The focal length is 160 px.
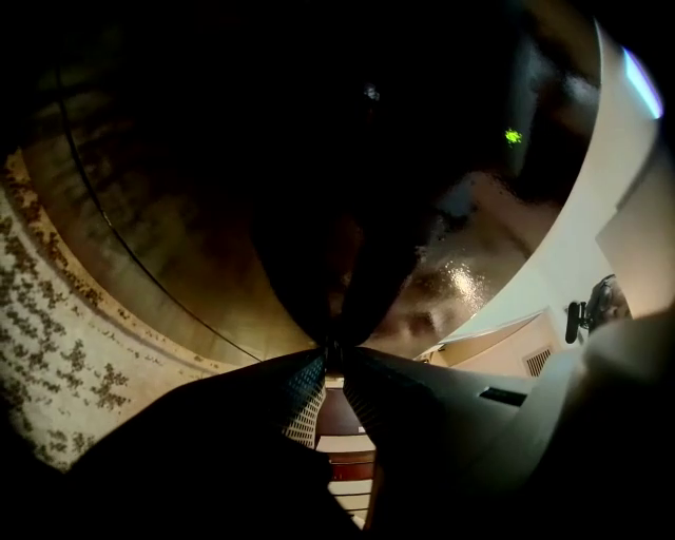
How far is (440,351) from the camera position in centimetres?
206.5

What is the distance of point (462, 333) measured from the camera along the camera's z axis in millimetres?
679

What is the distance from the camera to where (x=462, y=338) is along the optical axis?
674 mm
